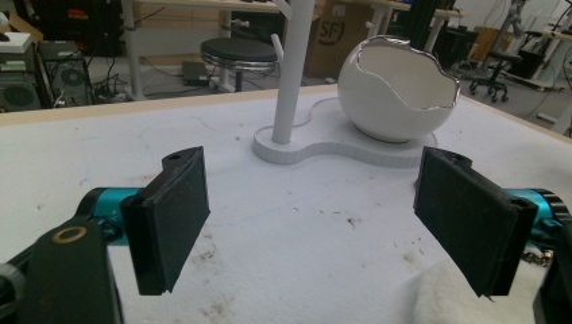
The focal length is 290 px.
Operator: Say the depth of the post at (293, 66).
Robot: 10.6 inches.
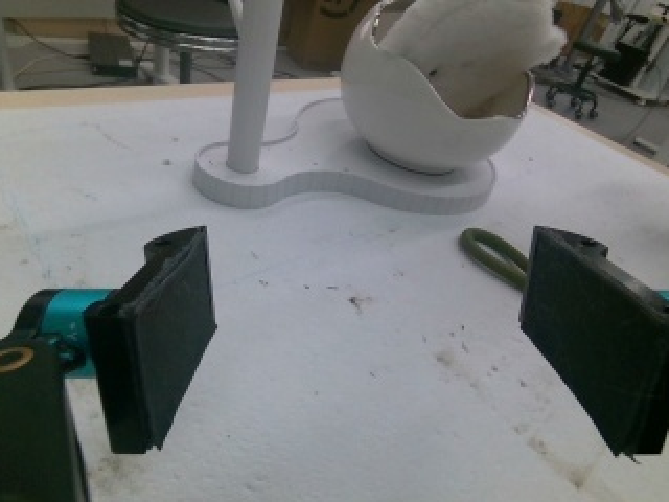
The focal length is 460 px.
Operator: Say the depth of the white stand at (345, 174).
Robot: 12.2 inches.
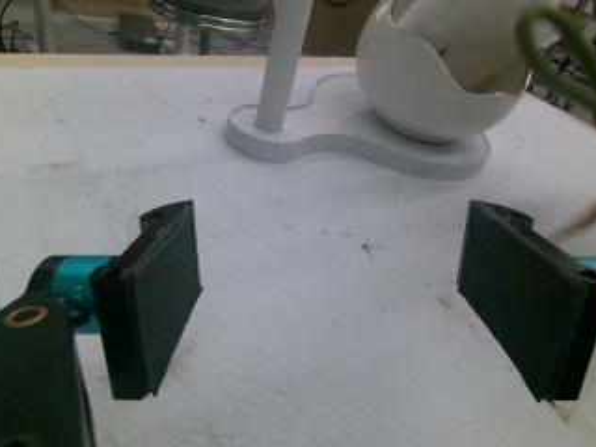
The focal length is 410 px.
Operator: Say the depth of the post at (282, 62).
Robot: 10.2 inches.
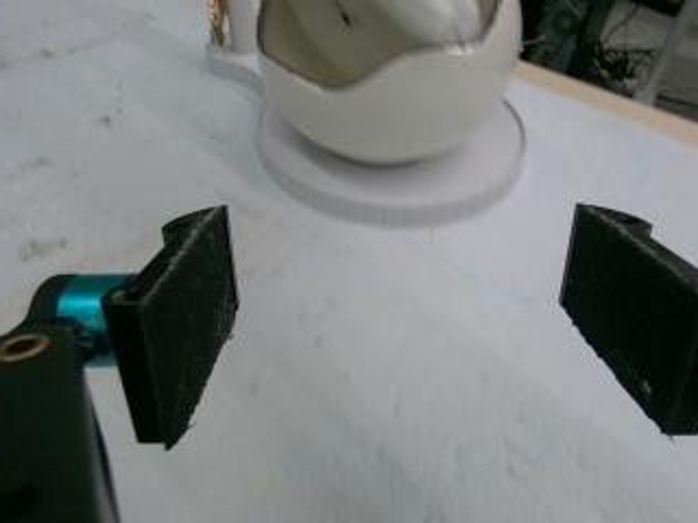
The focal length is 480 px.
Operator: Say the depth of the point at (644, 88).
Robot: 61.9 inches.
